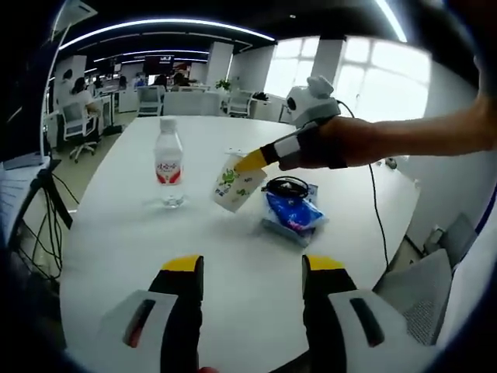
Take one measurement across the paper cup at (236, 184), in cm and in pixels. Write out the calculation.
Actual span ≈ 5.8 cm
Edges: (220, 173), (251, 194)
Span in the image = sqrt((251 - 220)^2 + (194 - 173)^2) = 37 px
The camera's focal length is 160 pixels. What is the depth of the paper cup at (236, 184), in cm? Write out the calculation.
Depth = focal length * actual span / span in the image = 160 * 5.8 / 37 = 25.1 cm
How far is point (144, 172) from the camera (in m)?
0.367
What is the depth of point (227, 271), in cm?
22.1
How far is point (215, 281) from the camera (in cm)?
20.2
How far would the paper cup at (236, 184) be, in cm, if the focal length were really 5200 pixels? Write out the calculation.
Depth = focal length * actual span / span in the image = 5200 * 5.8 / 37 = 815.1 cm
